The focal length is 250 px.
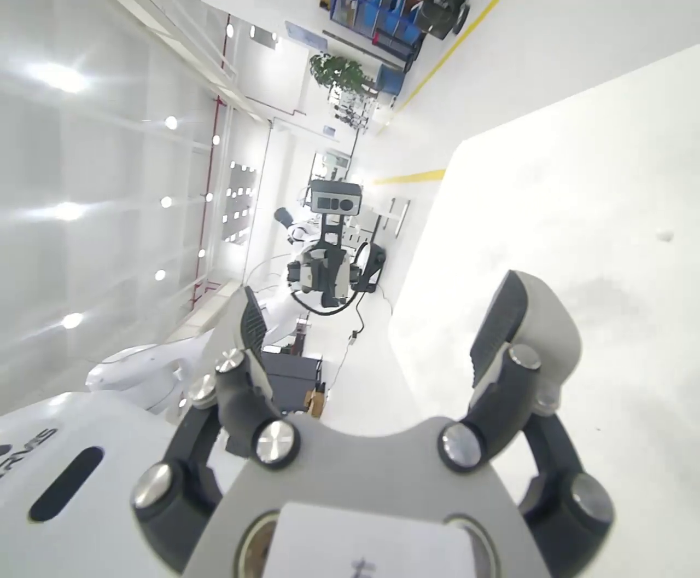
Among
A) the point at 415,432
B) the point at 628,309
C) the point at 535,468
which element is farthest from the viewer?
the point at 535,468

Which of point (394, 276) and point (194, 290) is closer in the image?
point (394, 276)

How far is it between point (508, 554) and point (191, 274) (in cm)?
867.0

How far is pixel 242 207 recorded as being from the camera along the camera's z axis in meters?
7.624

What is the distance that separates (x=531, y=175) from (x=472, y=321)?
0.254 meters

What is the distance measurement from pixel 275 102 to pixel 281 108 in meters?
0.195

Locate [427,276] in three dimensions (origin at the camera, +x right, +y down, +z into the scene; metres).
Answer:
(0.143, 0.015, 0.616)

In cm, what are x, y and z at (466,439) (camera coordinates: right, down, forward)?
(2.3, 4.0, 5.8)

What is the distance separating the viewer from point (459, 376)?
16.28 inches

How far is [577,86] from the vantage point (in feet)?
3.754

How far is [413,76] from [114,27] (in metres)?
4.996

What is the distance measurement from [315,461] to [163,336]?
27.344 feet

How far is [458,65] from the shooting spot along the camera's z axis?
99.59 inches

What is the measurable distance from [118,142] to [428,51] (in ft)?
18.268

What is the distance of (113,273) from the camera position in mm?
4758

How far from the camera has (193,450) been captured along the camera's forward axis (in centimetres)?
6.6

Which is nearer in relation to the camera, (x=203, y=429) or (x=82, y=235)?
(x=203, y=429)

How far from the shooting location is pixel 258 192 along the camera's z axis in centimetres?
760.2

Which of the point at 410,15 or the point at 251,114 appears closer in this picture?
the point at 410,15

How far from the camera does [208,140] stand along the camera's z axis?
6.669m

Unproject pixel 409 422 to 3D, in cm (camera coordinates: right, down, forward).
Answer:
(28.5, 112.3, 178.9)

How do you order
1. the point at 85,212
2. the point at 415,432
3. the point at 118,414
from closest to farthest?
the point at 415,432 → the point at 118,414 → the point at 85,212

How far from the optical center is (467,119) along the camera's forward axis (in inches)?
80.71
